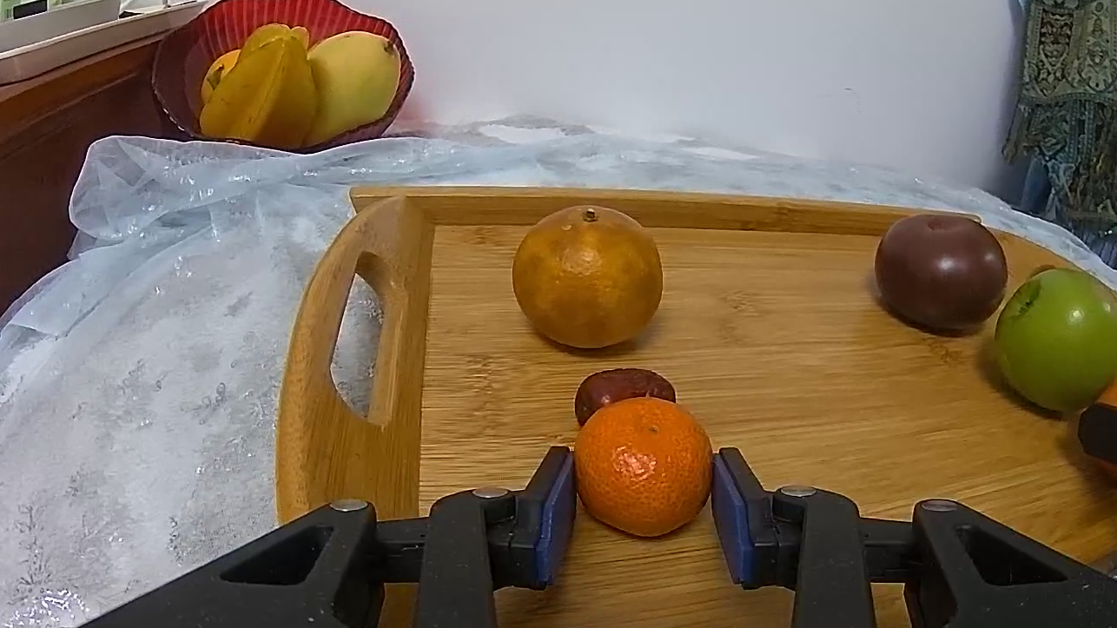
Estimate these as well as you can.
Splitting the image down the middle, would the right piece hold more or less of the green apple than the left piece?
More
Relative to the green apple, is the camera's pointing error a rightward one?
No
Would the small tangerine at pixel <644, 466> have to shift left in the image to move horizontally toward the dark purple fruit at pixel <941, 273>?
No
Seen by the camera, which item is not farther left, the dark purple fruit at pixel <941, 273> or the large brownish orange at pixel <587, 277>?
The dark purple fruit
